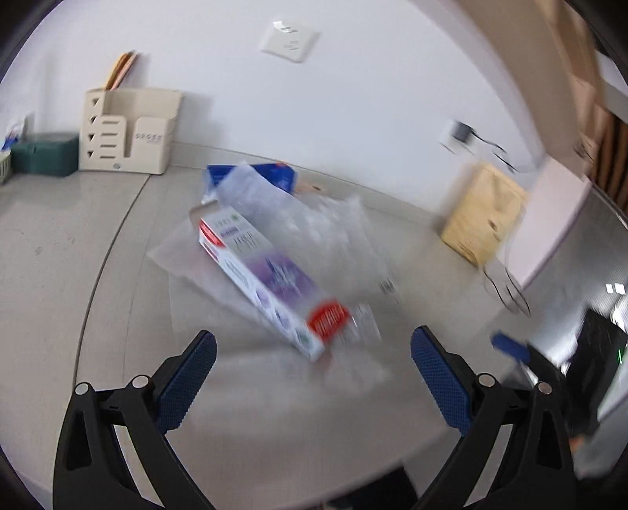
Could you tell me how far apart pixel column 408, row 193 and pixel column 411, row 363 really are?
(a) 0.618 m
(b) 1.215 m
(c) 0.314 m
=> (a)
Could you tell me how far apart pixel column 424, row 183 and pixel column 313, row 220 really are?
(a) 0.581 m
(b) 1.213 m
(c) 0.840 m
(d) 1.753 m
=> (a)
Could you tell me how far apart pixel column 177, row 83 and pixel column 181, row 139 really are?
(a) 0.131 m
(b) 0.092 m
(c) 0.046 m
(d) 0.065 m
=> (a)
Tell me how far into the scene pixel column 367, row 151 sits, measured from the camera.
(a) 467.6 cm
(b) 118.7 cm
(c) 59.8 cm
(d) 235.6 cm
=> (c)
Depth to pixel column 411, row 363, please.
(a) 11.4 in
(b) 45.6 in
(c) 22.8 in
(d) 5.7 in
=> (a)
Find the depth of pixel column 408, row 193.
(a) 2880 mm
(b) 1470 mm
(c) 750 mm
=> (c)
